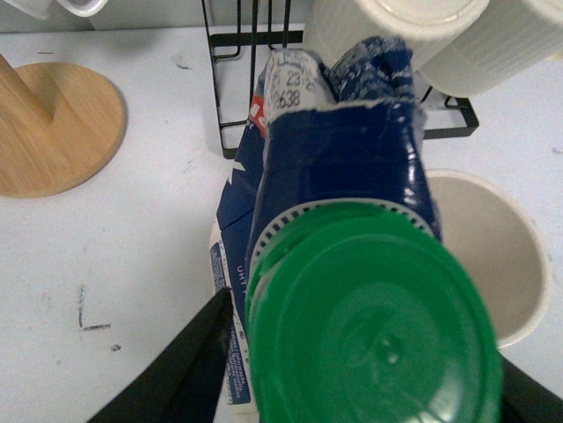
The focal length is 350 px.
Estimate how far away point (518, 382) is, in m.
0.07
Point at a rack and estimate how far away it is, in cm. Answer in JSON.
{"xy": [244, 37], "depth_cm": 33.3}
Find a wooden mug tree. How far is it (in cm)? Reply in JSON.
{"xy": [62, 110], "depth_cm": 27.6}
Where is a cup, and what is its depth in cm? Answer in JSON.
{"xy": [489, 233], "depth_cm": 20.5}
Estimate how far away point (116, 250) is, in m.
0.25
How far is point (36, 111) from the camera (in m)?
0.25
